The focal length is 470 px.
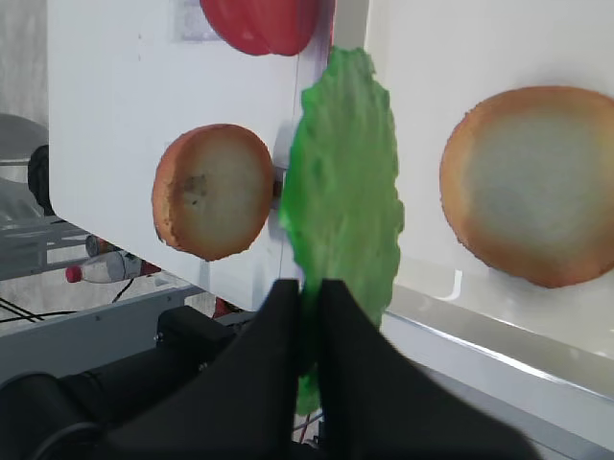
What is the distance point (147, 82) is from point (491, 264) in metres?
0.362

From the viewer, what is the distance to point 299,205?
0.114 meters

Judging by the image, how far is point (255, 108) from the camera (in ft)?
1.206

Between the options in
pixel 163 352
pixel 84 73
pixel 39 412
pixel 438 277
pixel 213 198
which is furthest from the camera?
pixel 84 73

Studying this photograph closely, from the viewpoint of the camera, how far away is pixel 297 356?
109 millimetres

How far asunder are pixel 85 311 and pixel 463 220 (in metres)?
0.810

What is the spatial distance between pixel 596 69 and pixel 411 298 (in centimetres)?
15.5

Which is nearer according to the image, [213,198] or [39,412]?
[213,198]

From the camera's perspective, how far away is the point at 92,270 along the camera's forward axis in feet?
3.077

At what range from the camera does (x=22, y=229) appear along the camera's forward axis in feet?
4.242

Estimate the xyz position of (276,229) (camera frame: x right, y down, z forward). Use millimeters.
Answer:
(-26, 11, 365)

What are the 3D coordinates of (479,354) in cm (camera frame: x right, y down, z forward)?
(9.8, 8.1, 27.4)

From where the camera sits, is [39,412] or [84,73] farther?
[84,73]

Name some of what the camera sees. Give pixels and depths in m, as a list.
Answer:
- lettuce (344, 183): 0.134 m

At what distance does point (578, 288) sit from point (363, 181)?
0.156 metres

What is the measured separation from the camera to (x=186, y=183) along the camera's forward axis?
0.950ft

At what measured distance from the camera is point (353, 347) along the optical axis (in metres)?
0.085

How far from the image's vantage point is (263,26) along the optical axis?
0.873 ft
